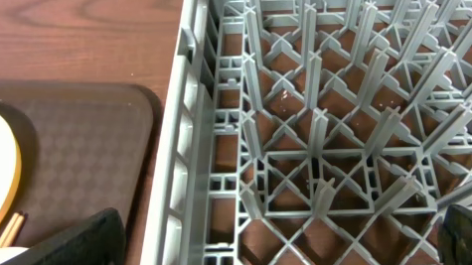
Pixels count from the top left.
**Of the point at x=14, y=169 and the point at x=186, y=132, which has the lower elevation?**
The point at x=14, y=169

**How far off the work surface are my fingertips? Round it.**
20 cm

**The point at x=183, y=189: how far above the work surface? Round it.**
6 cm

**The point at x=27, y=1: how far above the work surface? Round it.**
0 cm

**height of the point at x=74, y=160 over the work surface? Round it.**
0 cm

